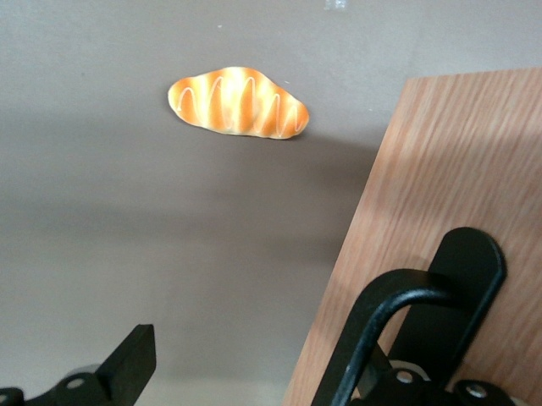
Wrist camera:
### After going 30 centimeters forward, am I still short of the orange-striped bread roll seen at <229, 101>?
No

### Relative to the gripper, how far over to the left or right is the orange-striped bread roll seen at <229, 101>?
Left by 2.7 centimeters

